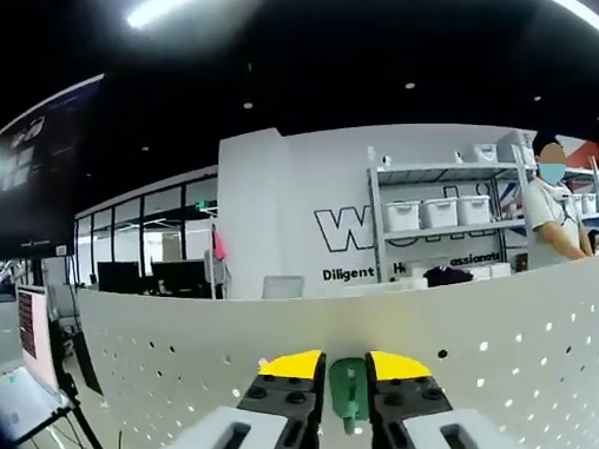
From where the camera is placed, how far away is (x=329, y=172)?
2.711m

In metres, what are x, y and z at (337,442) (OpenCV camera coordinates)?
(0.017, 0.140, 0.113)

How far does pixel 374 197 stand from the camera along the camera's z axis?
1956mm

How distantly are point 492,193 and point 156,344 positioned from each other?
3273 millimetres

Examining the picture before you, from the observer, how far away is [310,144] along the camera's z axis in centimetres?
280.7

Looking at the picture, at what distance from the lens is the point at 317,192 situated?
271.0cm

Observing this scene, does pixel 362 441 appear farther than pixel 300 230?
No

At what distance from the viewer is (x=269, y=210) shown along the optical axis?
2.680m

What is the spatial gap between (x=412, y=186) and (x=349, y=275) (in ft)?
3.901

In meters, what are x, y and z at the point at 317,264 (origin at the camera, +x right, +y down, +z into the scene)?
(0.190, 0.423, 2.607)

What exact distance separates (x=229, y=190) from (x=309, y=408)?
2904 mm

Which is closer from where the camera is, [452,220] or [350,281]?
[452,220]

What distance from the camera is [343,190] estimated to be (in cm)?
265.4

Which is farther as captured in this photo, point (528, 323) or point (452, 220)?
point (452, 220)

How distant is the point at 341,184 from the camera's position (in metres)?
2.667

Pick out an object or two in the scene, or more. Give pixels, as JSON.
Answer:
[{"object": "person", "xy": [554, 215]}]

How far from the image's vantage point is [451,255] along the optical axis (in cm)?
235.5

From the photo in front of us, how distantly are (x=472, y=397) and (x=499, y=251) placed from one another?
10.165 ft
